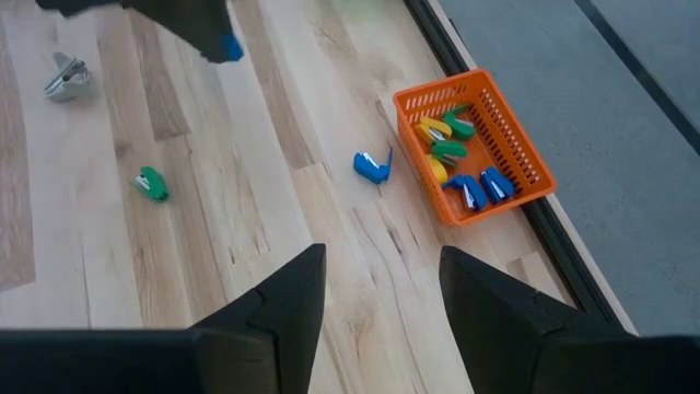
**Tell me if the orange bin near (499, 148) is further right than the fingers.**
yes

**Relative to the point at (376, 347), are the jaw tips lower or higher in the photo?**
higher

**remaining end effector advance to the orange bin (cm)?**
about 29.1cm

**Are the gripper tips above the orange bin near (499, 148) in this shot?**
no

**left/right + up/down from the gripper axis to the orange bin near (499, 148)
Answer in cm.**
right: 15.3cm, down: 3.0cm

